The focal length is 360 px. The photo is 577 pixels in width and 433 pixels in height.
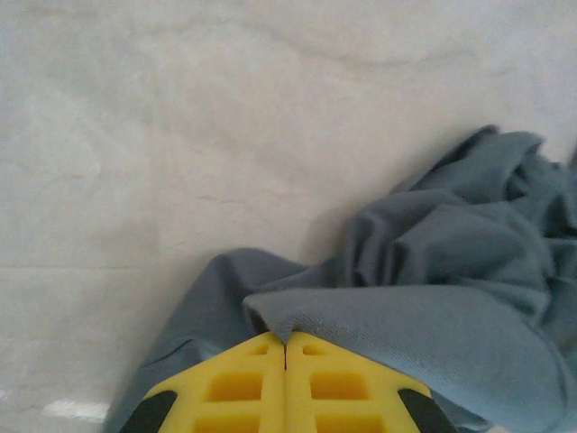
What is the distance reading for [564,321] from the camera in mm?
259

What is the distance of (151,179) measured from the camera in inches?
8.05

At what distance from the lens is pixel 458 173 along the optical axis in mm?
254

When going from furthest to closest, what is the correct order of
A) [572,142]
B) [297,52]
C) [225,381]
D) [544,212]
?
[572,142] > [544,212] > [297,52] > [225,381]

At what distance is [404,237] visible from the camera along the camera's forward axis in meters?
0.216

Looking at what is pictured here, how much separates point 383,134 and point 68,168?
0.700 ft

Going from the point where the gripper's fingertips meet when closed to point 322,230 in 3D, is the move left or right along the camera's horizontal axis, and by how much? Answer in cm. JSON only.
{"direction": "right", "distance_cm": 2.6}

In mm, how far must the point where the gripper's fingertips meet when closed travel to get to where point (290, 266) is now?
128

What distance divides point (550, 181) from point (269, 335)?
0.273 metres

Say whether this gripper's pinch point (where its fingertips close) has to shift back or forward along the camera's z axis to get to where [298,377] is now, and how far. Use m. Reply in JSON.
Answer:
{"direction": "back", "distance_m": 0.026}

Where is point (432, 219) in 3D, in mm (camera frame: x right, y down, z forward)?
(94, 1, 223)

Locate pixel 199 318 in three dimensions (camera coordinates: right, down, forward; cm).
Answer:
(-4.3, 5.2, 18.3)

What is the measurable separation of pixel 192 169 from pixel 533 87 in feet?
1.136

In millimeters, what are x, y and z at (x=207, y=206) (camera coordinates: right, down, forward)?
(-46, -7, 216)

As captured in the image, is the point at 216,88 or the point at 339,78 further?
the point at 339,78

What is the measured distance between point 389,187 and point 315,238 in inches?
2.93

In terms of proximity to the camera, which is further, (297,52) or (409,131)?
(409,131)

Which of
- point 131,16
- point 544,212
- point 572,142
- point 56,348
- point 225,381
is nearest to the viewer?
point 225,381

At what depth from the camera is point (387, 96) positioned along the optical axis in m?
0.276

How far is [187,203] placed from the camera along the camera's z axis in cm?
21.2

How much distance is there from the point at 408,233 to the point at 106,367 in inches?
7.46

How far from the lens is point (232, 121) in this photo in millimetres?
226

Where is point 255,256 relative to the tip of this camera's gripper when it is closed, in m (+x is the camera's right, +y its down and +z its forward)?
(-0.017, -0.012, 0.121)

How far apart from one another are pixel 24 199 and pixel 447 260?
9.42 inches

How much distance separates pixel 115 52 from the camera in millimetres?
201

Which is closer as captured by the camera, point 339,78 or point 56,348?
point 56,348

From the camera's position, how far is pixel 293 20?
24.7cm
